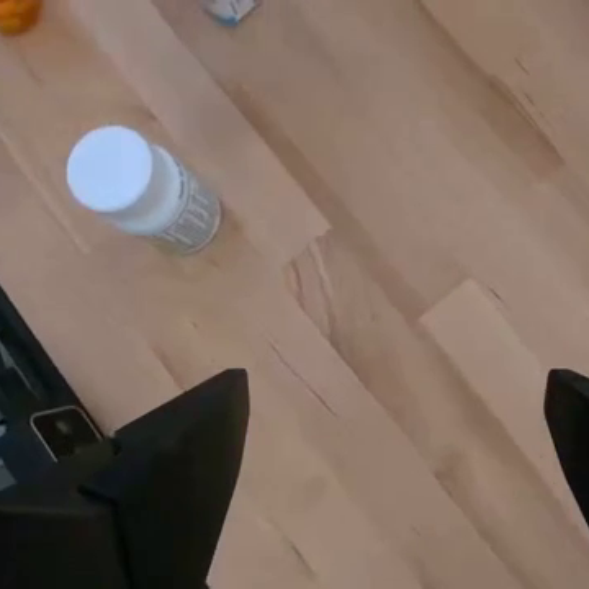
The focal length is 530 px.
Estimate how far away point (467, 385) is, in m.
0.321
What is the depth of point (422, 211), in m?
0.334
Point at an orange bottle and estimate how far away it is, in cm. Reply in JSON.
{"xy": [13, 25], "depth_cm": 36.0}
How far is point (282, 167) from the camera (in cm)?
34.4
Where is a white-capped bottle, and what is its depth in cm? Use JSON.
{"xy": [130, 180], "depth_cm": 25.2}
